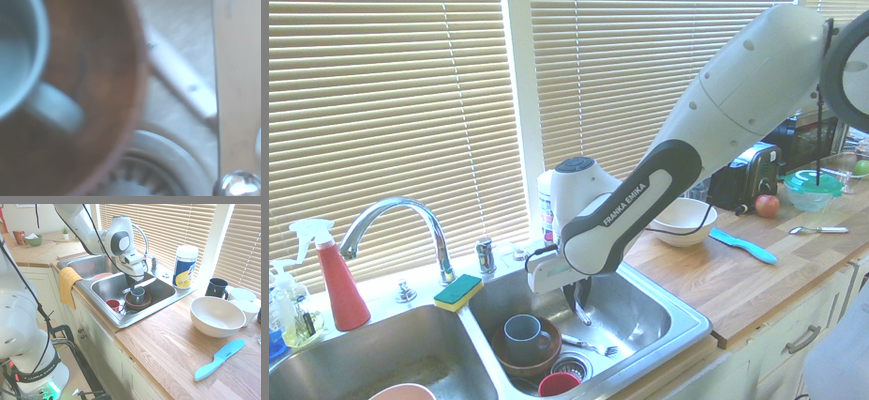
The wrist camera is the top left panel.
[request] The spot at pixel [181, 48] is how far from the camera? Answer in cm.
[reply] The distance between the lens and the spot at pixel [181, 48] is 35.8 cm.
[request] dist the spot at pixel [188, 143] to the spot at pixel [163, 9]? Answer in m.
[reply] The distance separating the spot at pixel [188, 143] and the spot at pixel [163, 9] is roughly 0.083 m.
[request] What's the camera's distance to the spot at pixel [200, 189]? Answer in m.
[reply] From where the picture was taken, the spot at pixel [200, 189] is about 0.344 m away.
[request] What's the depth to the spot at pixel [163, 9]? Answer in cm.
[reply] In this image, the depth of the spot at pixel [163, 9] is roughly 36.1 cm.
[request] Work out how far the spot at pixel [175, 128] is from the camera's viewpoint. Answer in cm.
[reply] The z-distance from the camera to the spot at pixel [175, 128] is 35.0 cm.
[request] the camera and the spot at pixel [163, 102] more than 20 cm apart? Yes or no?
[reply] yes
